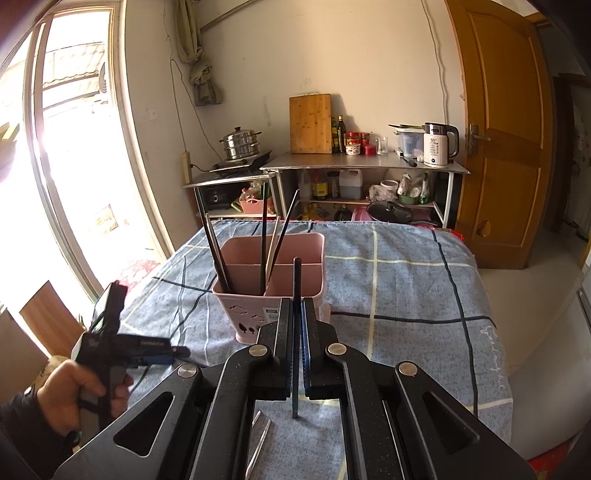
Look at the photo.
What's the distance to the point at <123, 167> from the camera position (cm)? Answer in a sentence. From the lens, the point at <123, 167> is about 116.1 cm away.
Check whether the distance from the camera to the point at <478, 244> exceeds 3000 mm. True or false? False.
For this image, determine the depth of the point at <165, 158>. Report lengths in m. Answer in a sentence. The depth of the point at <165, 158> is 1.297 m.
